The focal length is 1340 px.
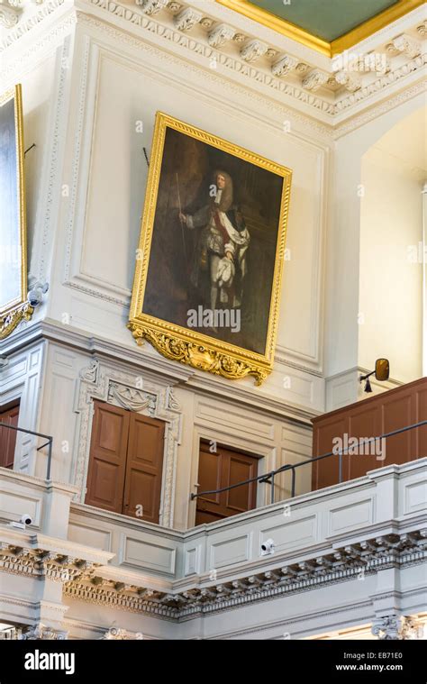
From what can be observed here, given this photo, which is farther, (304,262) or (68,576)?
(304,262)

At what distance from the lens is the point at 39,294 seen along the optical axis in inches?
624

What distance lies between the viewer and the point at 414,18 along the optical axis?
688 inches

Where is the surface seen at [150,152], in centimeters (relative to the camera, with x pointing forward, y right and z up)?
(1683, -79, 238)

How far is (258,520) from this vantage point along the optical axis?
14641 millimetres

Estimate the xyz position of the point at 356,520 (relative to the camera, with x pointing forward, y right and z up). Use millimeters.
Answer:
(13375, 1428, -1784)

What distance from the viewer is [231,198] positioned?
1741 cm

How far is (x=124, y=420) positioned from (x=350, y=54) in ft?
20.4

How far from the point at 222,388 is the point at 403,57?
206 inches

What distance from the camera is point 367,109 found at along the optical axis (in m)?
18.7

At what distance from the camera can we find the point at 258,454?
16984 mm

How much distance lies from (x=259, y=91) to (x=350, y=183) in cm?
179

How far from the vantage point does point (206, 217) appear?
1717 centimetres

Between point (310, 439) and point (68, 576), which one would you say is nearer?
point (68, 576)

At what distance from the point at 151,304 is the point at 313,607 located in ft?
14.8

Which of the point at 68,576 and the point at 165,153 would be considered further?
the point at 165,153

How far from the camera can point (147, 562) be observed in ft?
49.5

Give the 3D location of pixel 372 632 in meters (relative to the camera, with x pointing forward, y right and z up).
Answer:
(12.95, 1.54, -2.81)

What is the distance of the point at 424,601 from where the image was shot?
12.7m

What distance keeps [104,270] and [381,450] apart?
3.97m

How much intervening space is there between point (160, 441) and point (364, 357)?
10.3 feet
